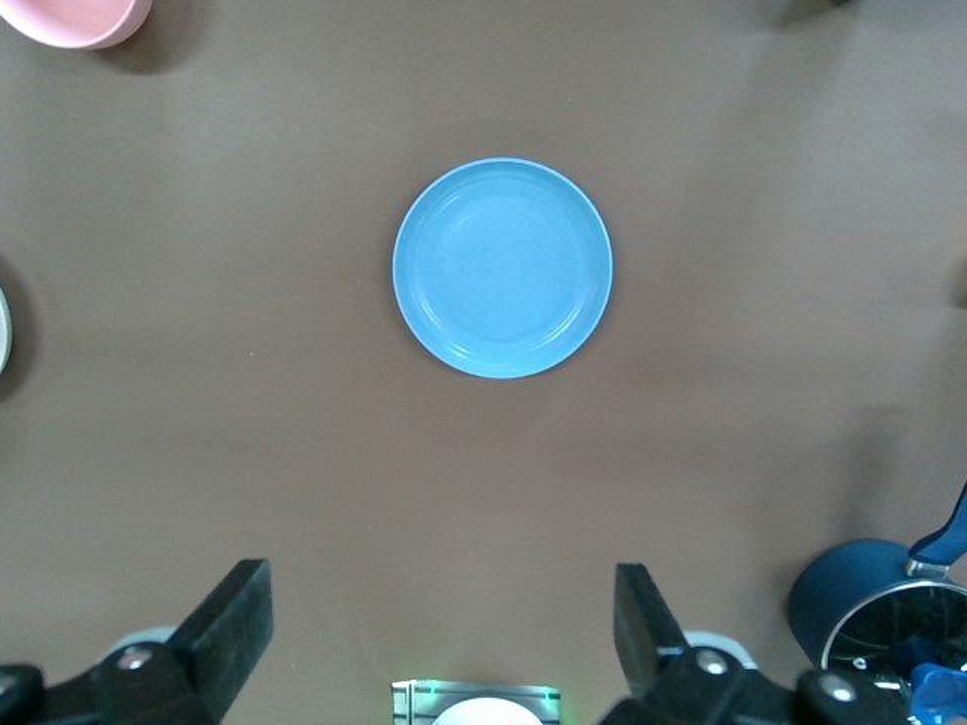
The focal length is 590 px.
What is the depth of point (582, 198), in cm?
51.9
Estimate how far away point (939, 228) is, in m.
0.530
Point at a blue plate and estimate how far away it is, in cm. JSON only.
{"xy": [502, 257], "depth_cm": 54.6}
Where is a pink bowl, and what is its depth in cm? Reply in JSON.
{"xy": [101, 26], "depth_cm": 49.9}
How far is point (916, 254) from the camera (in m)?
0.537
